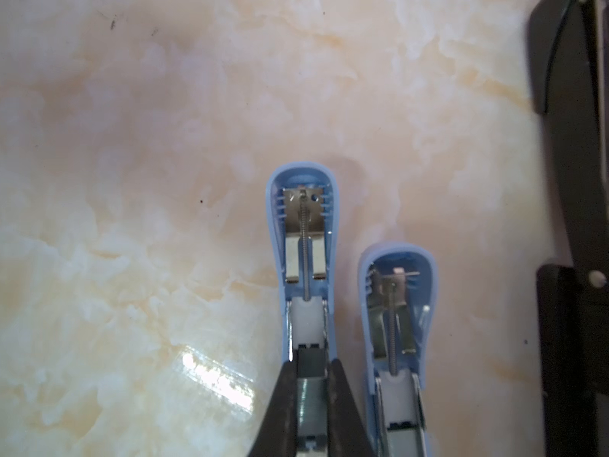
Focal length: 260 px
> Work out how far pixel x=483, y=337 is from the staple strip near x=311, y=395.
Close to 3.4 inches.
> the camera and the staple strip near x=311, y=395 more than 1.9 inches apart?
yes
> Given 3 inches, is pixel x=214, y=113 nearer the camera than that?
no
> Which is closer to the camera if you compare pixel x=608, y=354 and pixel x=193, y=18?
Should be pixel x=608, y=354.
> Who is nearer to the camera, pixel x=551, y=141 or pixel x=316, y=254?
That's pixel x=316, y=254.
> Please tell me the depth of pixel x=483, y=337 as seen from the camera.
Estimated at 4.7 inches.
> What's the distance between pixel x=214, y=113 and pixel x=193, y=18?
Around 2.4 inches.
